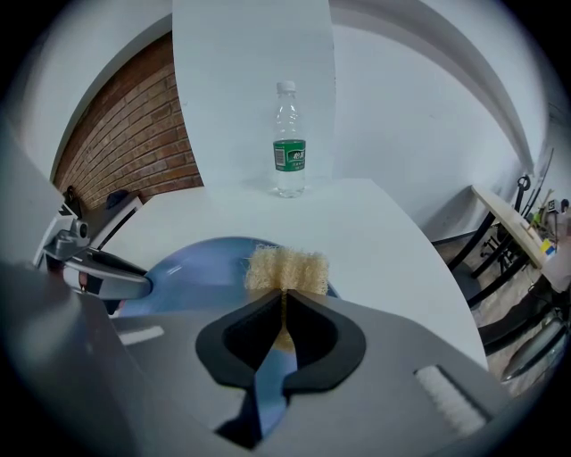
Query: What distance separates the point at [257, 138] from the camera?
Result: Around 32.0 centimeters.
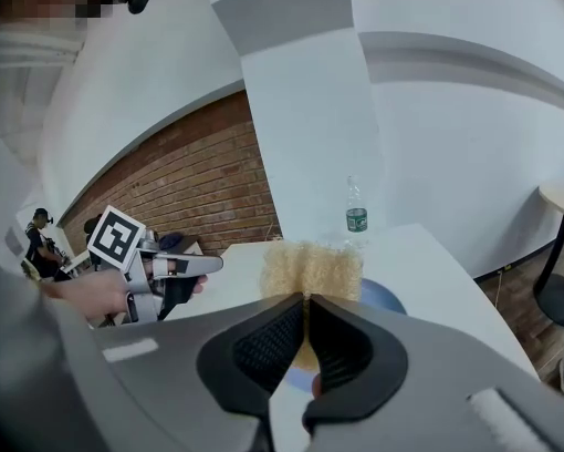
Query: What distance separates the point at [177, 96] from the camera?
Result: Around 58.2 centimeters.
